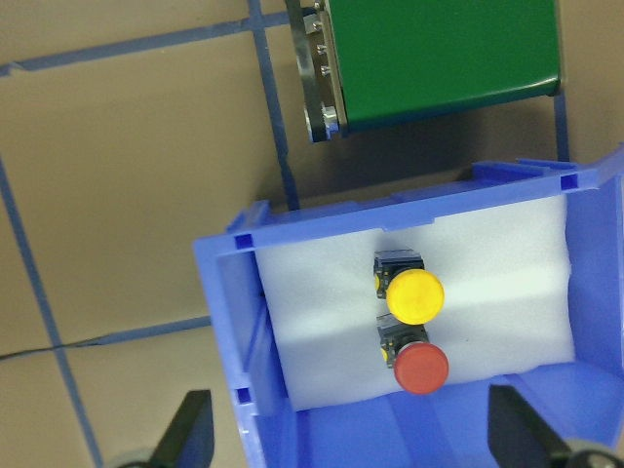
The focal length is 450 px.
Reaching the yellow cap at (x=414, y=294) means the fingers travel 5.4 centimeters right, 0.2 centimeters up and 13.9 centimeters forward.
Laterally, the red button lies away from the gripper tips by 6.1 centimeters right.
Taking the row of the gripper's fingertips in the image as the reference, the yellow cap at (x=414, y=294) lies above it.
